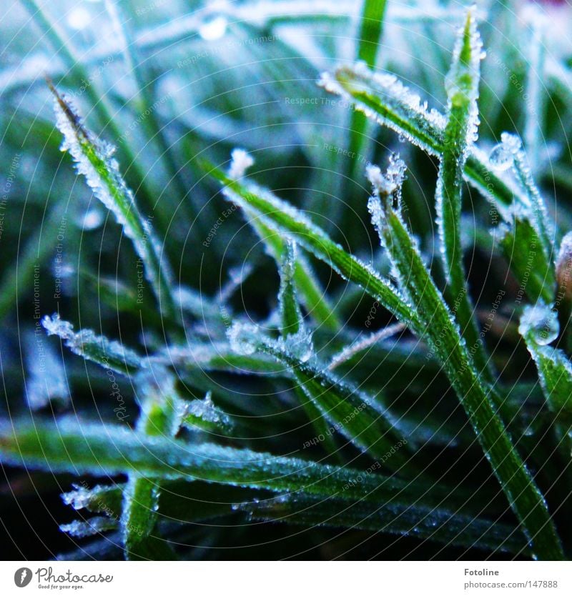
how far away is the spot at pixel [95, 292] from the ice droplet @ [540, 324]
4.7 centimetres
Say the depth of the ice droplet @ [540, 324].
7.8 centimetres
What's the z-distance of the green grass blade @ [460, 364] from the camera?
7.4 centimetres
Please estimate how far the spot at pixel [29, 385] lies from the green grass blade @ [460, 364].
4.5 centimetres
how far apart the spot at pixel [164, 235] and the spot at pixel [21, 367]
2.1 centimetres
